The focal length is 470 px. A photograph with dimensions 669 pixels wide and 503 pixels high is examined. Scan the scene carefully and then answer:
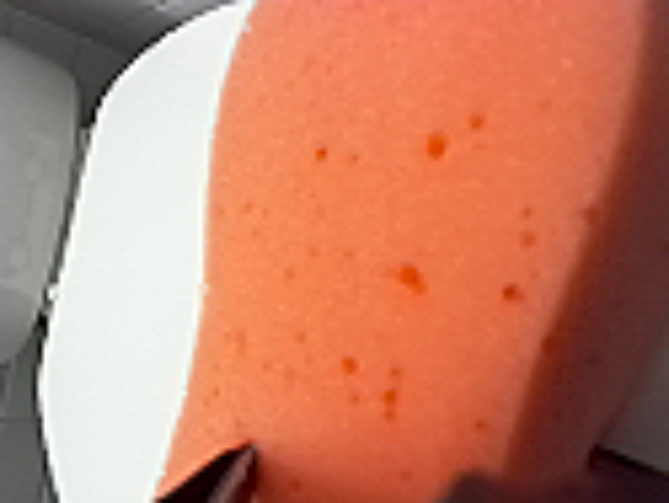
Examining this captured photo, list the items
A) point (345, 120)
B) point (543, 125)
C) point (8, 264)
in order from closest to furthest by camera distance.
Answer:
point (543, 125) < point (345, 120) < point (8, 264)

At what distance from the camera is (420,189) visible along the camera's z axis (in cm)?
8.2

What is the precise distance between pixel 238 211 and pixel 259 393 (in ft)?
0.139

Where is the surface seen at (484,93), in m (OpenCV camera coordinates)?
(0.025, -0.026, 0.077)

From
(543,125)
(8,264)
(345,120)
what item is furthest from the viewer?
(8,264)

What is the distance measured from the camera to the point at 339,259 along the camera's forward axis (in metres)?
0.090

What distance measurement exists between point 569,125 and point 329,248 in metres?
0.046

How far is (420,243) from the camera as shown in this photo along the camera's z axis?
0.265 ft

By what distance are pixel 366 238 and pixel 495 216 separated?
2.3cm

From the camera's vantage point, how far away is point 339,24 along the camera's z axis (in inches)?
3.91

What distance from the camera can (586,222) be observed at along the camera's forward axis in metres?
0.071

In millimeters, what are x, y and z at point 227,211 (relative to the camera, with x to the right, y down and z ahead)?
(-26, -10, 114)

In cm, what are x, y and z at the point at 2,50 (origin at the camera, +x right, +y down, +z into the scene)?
(-33.3, -20.2, 46.1)

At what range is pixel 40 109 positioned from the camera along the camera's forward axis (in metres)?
0.470

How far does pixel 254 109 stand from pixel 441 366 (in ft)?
0.245

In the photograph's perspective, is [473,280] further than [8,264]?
No

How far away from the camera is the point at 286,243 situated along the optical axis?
3.91 inches

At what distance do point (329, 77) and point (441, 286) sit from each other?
5.1 centimetres

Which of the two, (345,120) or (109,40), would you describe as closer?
(345,120)

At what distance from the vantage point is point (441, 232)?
7.9 centimetres

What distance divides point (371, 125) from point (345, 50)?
1.9 centimetres

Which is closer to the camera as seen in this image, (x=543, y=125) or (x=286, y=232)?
(x=543, y=125)

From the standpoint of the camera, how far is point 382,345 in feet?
0.269
